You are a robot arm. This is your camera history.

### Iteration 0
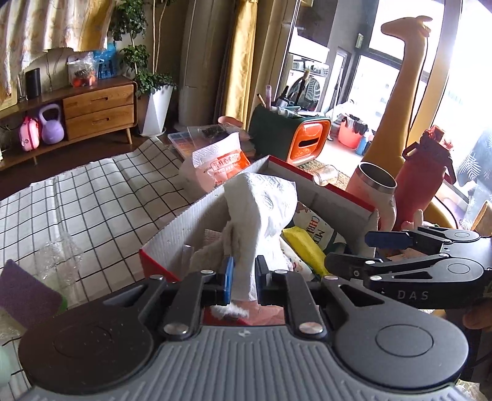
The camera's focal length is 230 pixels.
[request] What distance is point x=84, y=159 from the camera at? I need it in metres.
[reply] 1.27
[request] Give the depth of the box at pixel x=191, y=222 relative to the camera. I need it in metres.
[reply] 0.27
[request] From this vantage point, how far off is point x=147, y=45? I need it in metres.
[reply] 1.28
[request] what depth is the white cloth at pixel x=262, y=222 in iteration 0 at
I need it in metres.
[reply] 0.20

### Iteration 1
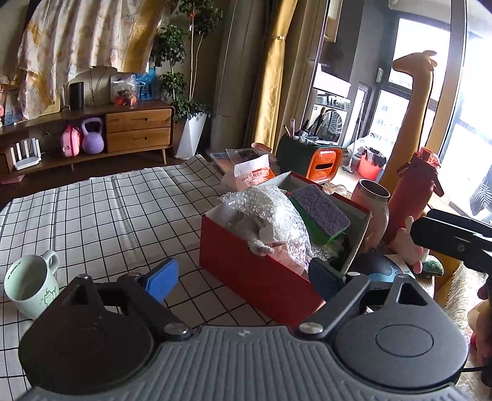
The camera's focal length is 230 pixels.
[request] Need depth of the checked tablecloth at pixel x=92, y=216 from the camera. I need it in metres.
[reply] 0.44
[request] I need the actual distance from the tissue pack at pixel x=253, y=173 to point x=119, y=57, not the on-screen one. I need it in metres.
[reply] 1.54
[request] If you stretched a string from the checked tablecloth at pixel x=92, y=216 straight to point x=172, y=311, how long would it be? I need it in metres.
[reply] 0.30
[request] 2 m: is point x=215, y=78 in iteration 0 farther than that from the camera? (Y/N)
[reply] N
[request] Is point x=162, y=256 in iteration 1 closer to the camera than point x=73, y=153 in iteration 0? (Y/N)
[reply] Y
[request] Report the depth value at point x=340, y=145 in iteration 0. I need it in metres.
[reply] 2.43
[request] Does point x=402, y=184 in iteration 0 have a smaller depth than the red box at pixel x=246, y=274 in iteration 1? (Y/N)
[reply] N
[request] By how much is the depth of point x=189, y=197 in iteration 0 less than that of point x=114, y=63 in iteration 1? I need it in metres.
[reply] 0.80
